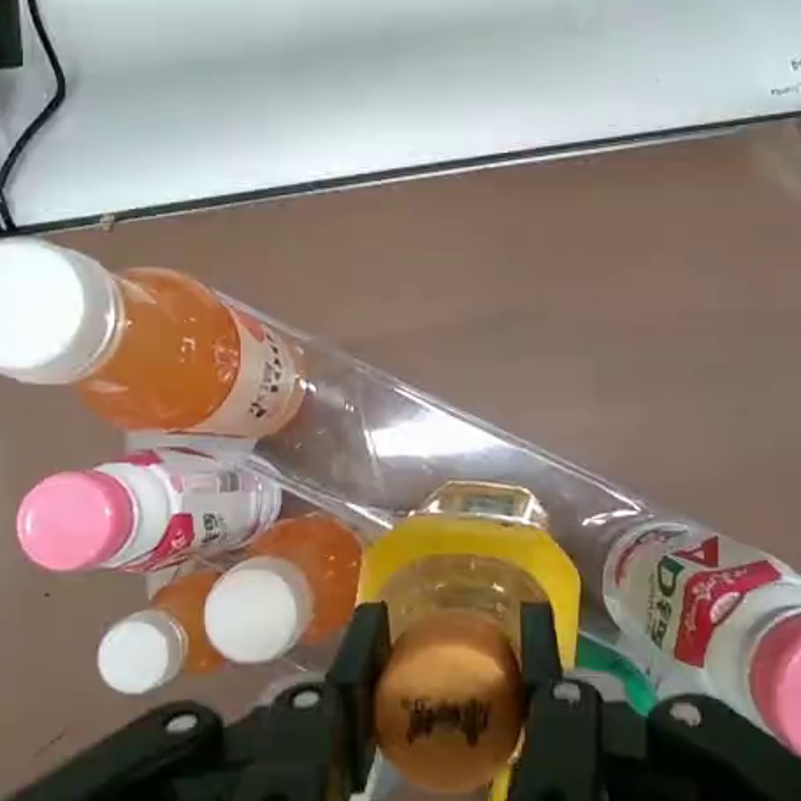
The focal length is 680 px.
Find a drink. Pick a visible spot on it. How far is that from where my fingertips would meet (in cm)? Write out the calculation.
Where the fingertips would meet: at (458, 631), depth ≈ 15.6 cm
Drink: at (155, 353), depth ≈ 23.1 cm
Forward = object depth − fingertip depth = 23.1 − 15.6 = 7.5 cm
Right of the fingertips ≈ -10.8 cm
Down from the fingertips ≈ -6.8 cm
Total distance = √(forward² + right² + down²) = √(7.5² + (-10.8)² + (-6.8)²) = 14.8 cm
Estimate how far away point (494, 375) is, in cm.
58.0
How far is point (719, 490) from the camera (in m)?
0.573
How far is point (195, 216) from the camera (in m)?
0.590
